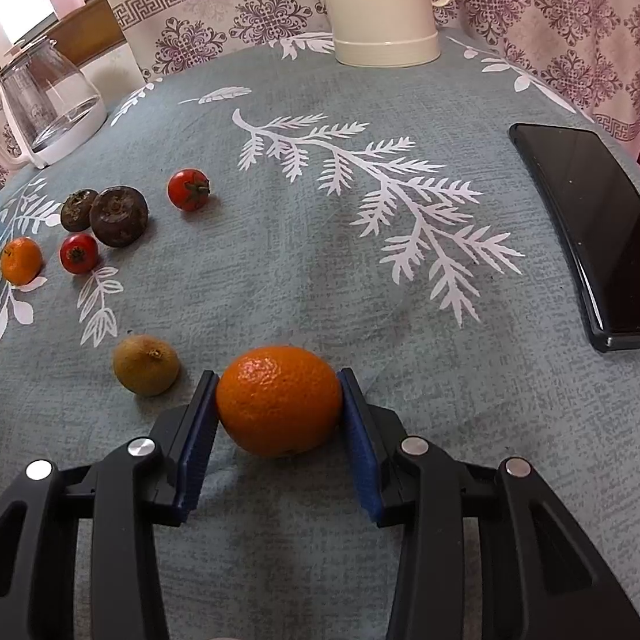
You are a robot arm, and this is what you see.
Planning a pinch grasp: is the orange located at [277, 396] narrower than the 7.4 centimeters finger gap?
Yes.
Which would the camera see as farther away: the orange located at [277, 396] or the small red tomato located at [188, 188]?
The small red tomato.
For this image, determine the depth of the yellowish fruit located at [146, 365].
5.3 inches.
